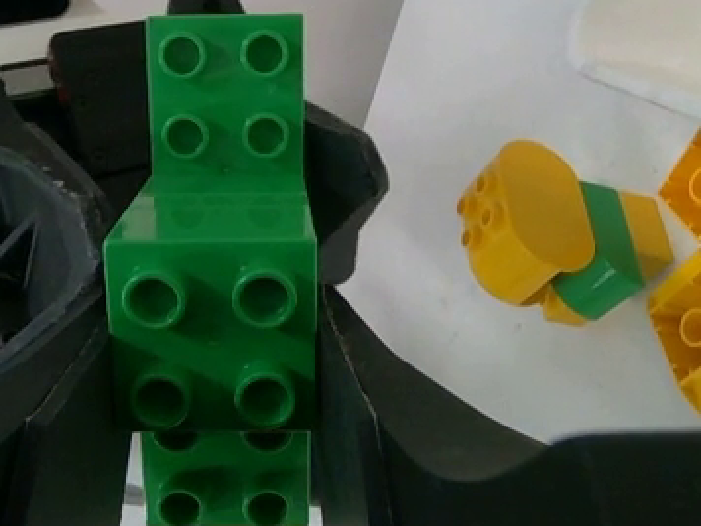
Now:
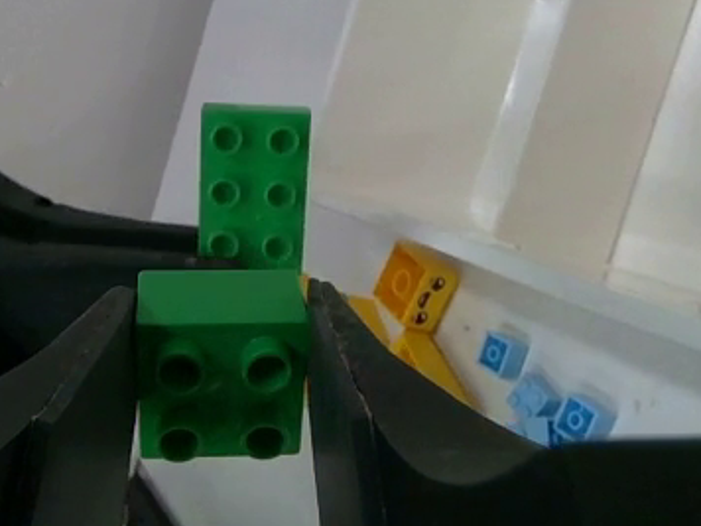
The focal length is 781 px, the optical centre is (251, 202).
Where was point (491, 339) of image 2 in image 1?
out of view
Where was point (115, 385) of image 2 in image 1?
on the gripper
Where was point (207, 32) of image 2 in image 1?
out of view
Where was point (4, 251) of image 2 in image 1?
moved
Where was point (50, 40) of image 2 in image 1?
out of view
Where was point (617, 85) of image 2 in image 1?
out of view
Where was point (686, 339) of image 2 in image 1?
out of view
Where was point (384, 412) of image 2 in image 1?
on the gripper
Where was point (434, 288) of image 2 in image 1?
out of view
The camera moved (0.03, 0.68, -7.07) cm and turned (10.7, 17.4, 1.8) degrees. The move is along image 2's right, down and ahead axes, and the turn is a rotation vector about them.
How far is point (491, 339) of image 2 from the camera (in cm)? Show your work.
Match in image 1: out of view, so can't triangulate
Depth by eye ≈ 33.7 cm
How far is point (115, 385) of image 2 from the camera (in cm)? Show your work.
Match in image 1: it moves with the camera, so can't triangulate
Depth by eye ≈ 11.7 cm
